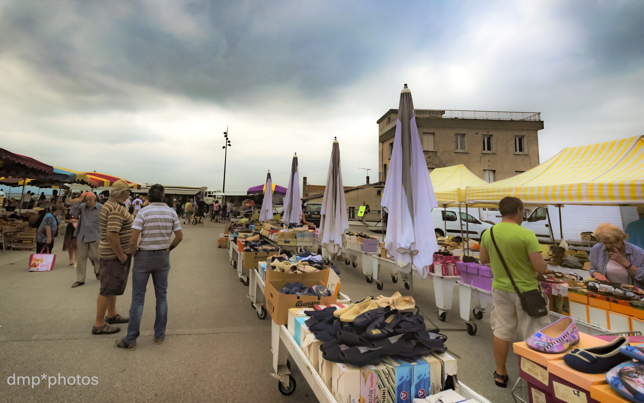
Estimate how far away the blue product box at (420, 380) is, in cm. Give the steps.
Edge pixels: (420, 358), (420, 398)
Physical span across the view: about 23.8 cm
Span in pixels = 398 - 358 = 40 px
Focal length: about 280 px
Distance from the camera = focal length * physical span / span in pixels = 280 * 23.8 / 40 = 166.6 cm
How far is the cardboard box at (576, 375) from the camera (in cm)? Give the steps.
Edge pixels: (547, 366), (606, 383)
Physical span across the view: about 31.2 cm
Span in pixels = sqrt((606 - 547)^2 + (383 - 366)^2) = 61 px
Distance from the camera = focal length * physical span / span in pixels = 280 * 31.2 / 61 = 143.2 cm
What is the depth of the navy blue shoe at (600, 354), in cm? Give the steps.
Edge pixels: (564, 361), (629, 342)
Physical span across the view: about 34.3 cm
Span in pixels = sqrt((629 - 564)^2 + (361 - 342)^2) = 68 px
Distance from the camera = focal length * physical span / span in pixels = 280 * 34.3 / 68 = 141.2 cm
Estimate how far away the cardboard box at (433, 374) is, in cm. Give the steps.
Edge pixels: (428, 354), (439, 392)
Physical span across the view: about 24.1 cm
Span in pixels = sqrt((439 - 428)^2 + (392 - 354)^2) = 40 px
Distance from the camera = focal length * physical span / span in pixels = 280 * 24.1 / 40 = 168.7 cm
